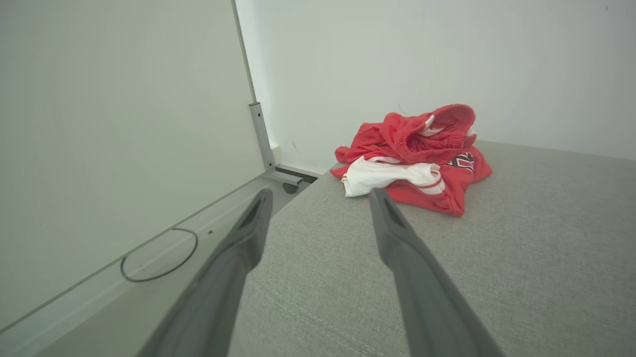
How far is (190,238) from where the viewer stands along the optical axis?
893 millimetres

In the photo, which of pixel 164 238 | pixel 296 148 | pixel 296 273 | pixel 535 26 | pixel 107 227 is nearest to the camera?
pixel 296 273

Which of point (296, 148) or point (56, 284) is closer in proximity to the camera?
point (56, 284)

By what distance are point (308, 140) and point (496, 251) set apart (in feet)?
2.81

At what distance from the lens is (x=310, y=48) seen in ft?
2.73

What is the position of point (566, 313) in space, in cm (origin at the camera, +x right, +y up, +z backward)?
(20.9, -10.5, -19.5)

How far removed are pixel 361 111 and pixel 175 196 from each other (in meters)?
0.69

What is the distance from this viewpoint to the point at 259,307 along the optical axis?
10.25 inches

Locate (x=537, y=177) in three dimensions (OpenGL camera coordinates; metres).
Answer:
(0.313, 0.018, -0.340)

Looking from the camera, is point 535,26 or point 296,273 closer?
point 296,273

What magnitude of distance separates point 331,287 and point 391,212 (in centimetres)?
19.8

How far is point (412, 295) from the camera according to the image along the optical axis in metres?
0.07

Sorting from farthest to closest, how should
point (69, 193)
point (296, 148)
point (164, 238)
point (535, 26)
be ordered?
point (296, 148) > point (164, 238) > point (69, 193) > point (535, 26)

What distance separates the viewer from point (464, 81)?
63.1 centimetres

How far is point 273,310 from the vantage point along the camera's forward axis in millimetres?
254

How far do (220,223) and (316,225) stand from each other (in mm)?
739

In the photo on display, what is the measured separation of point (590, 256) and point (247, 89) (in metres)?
1.02

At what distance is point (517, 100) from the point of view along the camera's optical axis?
58.6 cm

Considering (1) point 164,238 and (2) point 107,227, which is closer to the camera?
(2) point 107,227

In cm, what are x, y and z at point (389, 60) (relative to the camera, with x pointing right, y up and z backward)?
(20.4, 38.7, -71.1)

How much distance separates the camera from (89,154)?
593mm

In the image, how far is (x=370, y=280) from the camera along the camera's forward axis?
10.28 inches

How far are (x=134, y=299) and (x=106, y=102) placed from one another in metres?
0.56
